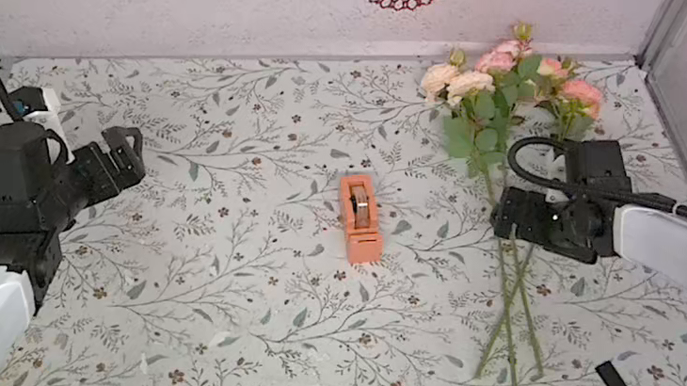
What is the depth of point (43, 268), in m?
0.610
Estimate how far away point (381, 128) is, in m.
1.150
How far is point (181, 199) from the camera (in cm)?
105.6
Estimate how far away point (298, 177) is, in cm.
108.3
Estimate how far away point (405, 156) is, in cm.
111.0
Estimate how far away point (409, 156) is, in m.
1.111
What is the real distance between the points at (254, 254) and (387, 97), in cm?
37.0
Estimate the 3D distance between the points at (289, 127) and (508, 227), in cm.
38.9
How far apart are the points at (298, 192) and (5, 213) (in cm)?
50.7
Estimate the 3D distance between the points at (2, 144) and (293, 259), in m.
0.477
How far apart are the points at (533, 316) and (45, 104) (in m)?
0.675
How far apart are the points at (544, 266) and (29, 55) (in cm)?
93.6
